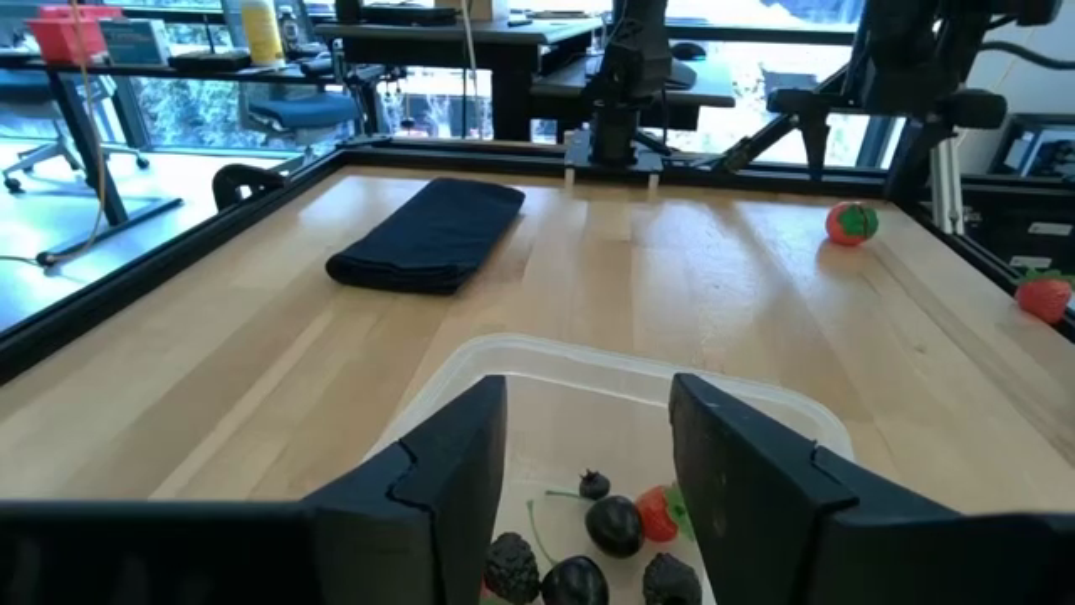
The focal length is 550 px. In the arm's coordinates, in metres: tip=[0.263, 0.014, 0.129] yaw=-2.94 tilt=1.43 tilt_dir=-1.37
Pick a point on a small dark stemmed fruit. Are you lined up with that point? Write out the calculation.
Small dark stemmed fruit: pixel (580, 570)
Going straight down, the gripper lands: below the picture
Error right in the picture: about 0.009 m
Error up in the picture: about 0.053 m
Picture right, in the arm's axes = (cos(yaw), sin(yaw)) = (cos(-2.94), sin(-2.94)) = (-0.980, -0.200)
Picture up, in the arm's axes = (-sin(yaw), cos(yaw)) = (0.200, -0.980)
Move = error right * picture right + error up * picture up = 0.009 * (-0.980, -0.200) + 0.053 * (0.200, -0.980) = (0.002, -0.054) m
Target = tip + move = (0.263, 0.014) + (0.002, -0.054) = (0.265, -0.040) m
Length of the move = sqrt(0.002^2 + (-0.054)^2) = 0.054 m
Lined up (within 0.02 m)? 0.054 >= 0.02, so no
